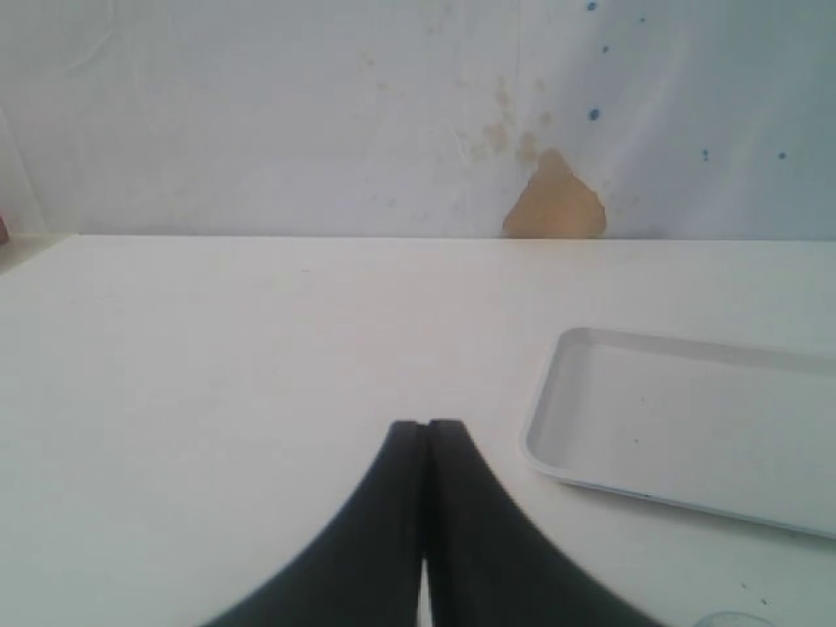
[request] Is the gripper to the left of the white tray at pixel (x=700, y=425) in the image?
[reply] Yep.
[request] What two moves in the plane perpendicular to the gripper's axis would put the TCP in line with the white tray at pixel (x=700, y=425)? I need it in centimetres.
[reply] Right by 18 cm, down by 16 cm.
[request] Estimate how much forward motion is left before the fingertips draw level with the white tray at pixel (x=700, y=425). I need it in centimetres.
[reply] 26 cm.
